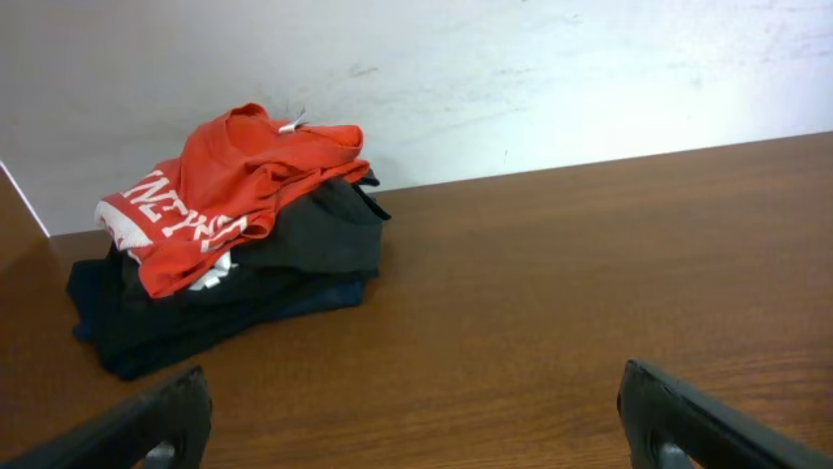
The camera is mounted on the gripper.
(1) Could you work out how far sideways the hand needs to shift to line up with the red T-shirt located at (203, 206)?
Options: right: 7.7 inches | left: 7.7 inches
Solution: left: 7.7 inches
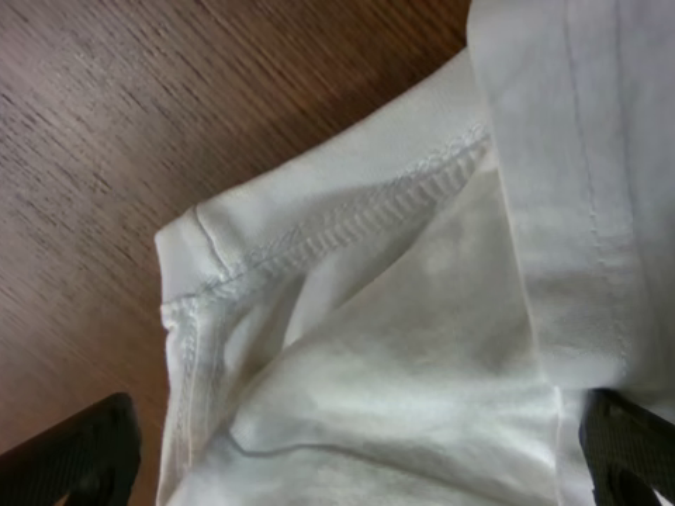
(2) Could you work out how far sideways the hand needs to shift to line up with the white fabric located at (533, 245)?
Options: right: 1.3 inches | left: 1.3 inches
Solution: right: 1.3 inches
